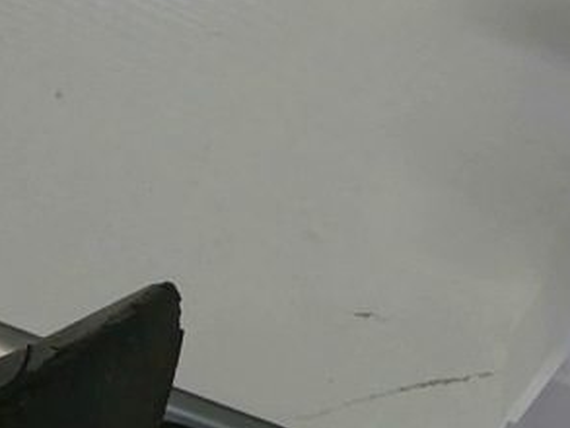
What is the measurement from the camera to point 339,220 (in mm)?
276

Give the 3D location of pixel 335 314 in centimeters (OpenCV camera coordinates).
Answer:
(2.1, 4.0, 30.6)

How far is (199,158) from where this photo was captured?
10.91 inches

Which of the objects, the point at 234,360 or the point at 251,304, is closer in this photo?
the point at 251,304

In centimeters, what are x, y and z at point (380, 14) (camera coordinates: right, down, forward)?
(2.8, -5.9, 22.3)

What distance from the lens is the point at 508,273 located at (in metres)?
0.268

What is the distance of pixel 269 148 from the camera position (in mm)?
265

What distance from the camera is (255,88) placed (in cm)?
25.2

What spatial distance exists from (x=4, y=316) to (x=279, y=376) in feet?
0.416

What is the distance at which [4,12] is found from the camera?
263mm

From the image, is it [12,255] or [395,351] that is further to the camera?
[12,255]

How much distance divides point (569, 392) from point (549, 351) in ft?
0.222

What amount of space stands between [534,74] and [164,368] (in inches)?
5.46

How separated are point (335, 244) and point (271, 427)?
124 mm

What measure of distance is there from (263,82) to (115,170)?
7.3 centimetres

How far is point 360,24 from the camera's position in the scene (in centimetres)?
22.7

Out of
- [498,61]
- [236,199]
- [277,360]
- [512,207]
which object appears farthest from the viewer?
[277,360]

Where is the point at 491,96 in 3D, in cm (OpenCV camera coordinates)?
(6.3, -3.6, 22.8)

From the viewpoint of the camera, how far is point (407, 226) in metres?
0.269

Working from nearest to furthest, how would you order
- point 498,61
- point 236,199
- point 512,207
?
point 498,61
point 512,207
point 236,199

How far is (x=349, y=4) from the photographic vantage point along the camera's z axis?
8.82 inches

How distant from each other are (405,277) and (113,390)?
175mm
